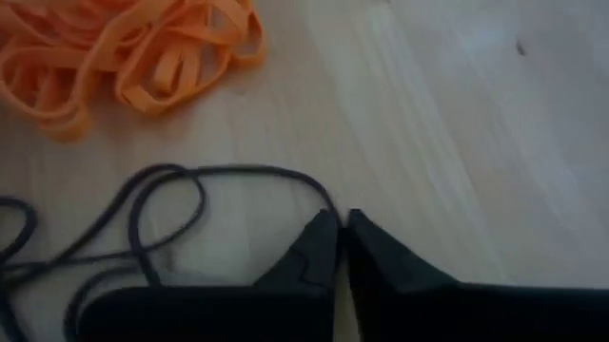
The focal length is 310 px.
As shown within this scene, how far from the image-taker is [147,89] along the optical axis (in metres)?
0.116

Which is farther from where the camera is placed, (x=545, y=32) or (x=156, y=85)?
(x=545, y=32)

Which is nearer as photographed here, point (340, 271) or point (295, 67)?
point (340, 271)

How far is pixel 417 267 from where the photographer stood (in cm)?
6.5

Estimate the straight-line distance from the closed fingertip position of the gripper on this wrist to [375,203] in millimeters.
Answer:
15

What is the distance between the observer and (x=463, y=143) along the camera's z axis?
0.380 ft

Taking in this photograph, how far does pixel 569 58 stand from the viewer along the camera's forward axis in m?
0.132

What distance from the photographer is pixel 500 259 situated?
0.336 feet

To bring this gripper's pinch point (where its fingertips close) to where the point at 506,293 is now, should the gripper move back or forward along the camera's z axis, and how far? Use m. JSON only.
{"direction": "back", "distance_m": 0.074}

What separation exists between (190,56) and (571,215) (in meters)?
0.151

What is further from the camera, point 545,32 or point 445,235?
point 545,32

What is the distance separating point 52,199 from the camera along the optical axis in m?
0.105

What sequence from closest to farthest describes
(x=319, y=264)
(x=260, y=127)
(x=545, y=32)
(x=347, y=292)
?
(x=319, y=264)
(x=347, y=292)
(x=260, y=127)
(x=545, y=32)

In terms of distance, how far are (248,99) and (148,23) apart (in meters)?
0.047

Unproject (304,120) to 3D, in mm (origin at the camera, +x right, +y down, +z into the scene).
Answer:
(-1, -20, 117)

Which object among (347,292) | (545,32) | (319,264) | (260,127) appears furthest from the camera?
(545,32)

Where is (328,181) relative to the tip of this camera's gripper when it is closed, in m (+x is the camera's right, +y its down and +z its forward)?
(-0.003, -0.015, 0.000)

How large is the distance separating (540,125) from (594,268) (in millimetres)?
54

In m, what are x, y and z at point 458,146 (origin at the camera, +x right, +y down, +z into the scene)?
(0.057, -0.010, 0.115)

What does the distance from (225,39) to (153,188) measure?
0.205 feet

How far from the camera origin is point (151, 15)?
11.1cm

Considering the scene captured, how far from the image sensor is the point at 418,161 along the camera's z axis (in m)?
0.113

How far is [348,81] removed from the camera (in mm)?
123

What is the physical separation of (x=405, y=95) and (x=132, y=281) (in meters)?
0.117

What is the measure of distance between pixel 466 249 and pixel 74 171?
0.139m

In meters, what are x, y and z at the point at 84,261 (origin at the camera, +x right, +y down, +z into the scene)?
(-0.072, 0.029, 0.099)

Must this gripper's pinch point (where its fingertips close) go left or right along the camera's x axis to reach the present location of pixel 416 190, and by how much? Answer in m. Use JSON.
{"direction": "right", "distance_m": 0.028}
